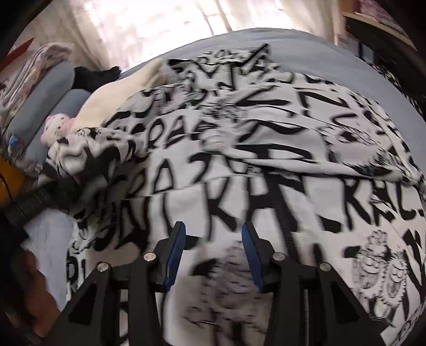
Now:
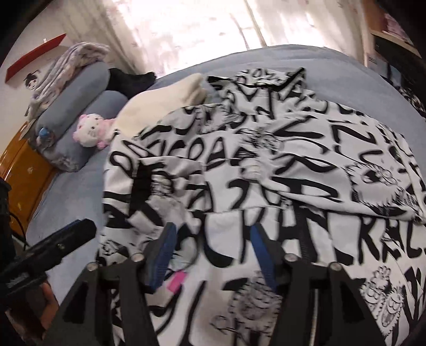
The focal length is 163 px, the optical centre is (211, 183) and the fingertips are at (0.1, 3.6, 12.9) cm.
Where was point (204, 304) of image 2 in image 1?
[174, 294]
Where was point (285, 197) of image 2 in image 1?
[252, 165]
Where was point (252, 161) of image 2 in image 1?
[212, 132]
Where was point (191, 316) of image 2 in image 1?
[162, 310]
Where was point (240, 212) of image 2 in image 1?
[202, 185]
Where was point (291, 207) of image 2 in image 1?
[260, 175]
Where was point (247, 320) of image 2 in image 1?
[224, 309]
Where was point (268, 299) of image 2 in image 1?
[245, 282]
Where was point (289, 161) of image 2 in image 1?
[253, 127]
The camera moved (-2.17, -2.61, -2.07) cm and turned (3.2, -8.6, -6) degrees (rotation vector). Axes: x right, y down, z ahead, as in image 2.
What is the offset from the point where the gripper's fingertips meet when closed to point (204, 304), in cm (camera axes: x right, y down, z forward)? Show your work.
Match in image 1: (174, 294)
Lens distortion: too large to triangulate
Depth by eye ≈ 15.3 cm
Right of the camera ≈ -0.9 cm
Down from the camera ≈ 14.3 cm
From the fingertips = (right, down, depth) - fingertips = (-0.9, 14.3, 15.3) - (0.1, 3.6, 12.9) = (-1.0, 10.7, 2.4) cm
Between the fingers? no
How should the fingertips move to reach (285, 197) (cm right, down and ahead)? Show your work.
Match in image 1: (252, 165)
Lens distortion: too large to triangulate
Depth by eye ≈ 21.9 cm
Right of the camera ≈ 10.6 cm
Down from the camera ≈ 2.1 cm
From the fingertips = (right, down, depth) - fingertips = (10.6, 2.1, 21.9) - (0.1, 3.6, 12.9) = (10.5, -1.5, 9.0) cm
Between the fingers? no
